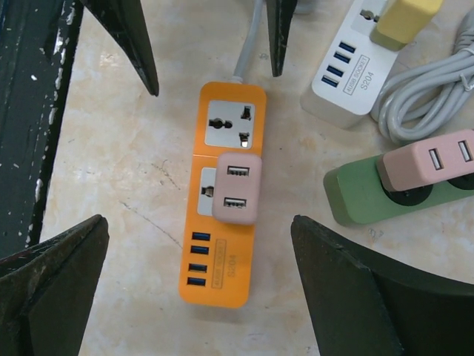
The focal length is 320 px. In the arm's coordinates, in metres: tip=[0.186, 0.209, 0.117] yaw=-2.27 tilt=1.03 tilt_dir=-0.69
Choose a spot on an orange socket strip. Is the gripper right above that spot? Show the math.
Orange socket strip: pixel (215, 274)
Spot straight below the gripper: (203, 227)
Offset right in the picture: about 0.008 m
Offset up in the picture: about -0.031 m
Picture right, in the arm's axes = (cos(yaw), sin(yaw)) = (cos(-2.27), sin(-2.27)) = (-0.644, -0.765)
Picture up, in the arm's axes = (-sin(yaw), cos(yaw)) = (0.765, -0.644)
Move = offset right * picture right + offset up * picture up = 0.008 * (-0.644, -0.765) + (-0.031) * (0.765, -0.644) = (-0.029, 0.014) m
Goal = tip + move = (0.186, 0.209) + (-0.029, 0.014) = (0.157, 0.223) m
Distance to move = sqrt((-0.029)^2 + 0.014^2) = 0.032 m
Lined up (within 0.02 m)? 0.032 >= 0.02, so no
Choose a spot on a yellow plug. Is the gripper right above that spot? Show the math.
Yellow plug: pixel (406, 16)
Spot straight below the gripper: (203, 227)
Offset right in the picture: about 0.132 m
Offset up in the picture: about 0.136 m
Picture right, in the arm's axes = (cos(yaw), sin(yaw)) = (cos(-2.27), sin(-2.27)) = (-0.644, -0.765)
Picture up, in the arm's axes = (-sin(yaw), cos(yaw)) = (0.765, -0.644)
Move = offset right * picture right + offset up * picture up = 0.132 * (-0.644, -0.765) + 0.136 * (0.765, -0.644) = (0.019, -0.189) m
Goal = tip + move = (0.186, 0.209) + (0.019, -0.189) = (0.205, 0.020) m
Distance to move = sqrt(0.019^2 + (-0.189)^2) = 0.190 m
Lined up (within 0.02 m)? 0.190 >= 0.02, so no
